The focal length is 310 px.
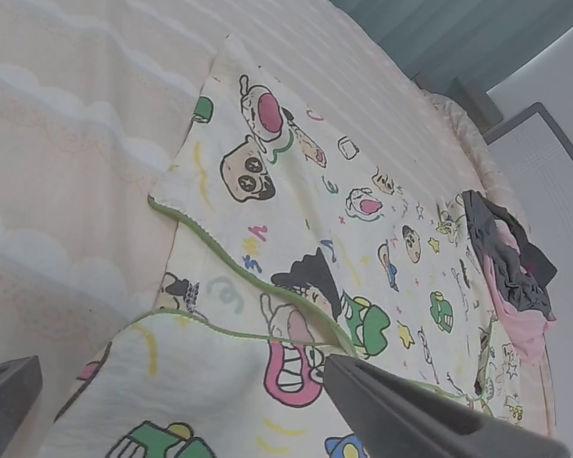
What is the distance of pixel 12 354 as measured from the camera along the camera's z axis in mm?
69

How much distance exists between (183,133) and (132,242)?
80 mm

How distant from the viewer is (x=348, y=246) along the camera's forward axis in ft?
0.784

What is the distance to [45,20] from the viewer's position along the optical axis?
0.413ft

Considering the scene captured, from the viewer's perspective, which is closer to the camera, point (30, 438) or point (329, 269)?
point (30, 438)

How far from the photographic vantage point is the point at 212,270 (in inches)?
5.63

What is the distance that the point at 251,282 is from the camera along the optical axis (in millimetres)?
157

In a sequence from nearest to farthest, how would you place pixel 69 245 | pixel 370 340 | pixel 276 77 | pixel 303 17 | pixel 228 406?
pixel 69 245, pixel 228 406, pixel 370 340, pixel 276 77, pixel 303 17

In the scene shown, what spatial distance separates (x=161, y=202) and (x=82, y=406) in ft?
0.308

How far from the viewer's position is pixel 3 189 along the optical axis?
84 millimetres

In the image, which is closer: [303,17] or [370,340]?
[370,340]

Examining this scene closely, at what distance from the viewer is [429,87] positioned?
5.331 ft

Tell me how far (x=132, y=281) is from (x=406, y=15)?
5.509 ft

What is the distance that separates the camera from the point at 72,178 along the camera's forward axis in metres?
0.108

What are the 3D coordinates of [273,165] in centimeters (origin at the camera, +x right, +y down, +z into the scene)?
(-0.8, -4.2, 20.8)

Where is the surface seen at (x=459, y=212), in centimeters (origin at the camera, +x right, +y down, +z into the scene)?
(28.6, -2.4, 50.7)

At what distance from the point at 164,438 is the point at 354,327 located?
5.33 inches

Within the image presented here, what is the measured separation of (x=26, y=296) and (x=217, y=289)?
0.270 feet

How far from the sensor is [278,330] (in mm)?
157

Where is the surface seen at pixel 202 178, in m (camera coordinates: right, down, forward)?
(-0.044, -0.027, 0.160)

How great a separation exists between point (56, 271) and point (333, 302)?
14.4 centimetres

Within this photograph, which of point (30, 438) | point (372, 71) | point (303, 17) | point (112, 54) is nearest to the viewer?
point (30, 438)

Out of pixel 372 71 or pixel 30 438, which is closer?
pixel 30 438
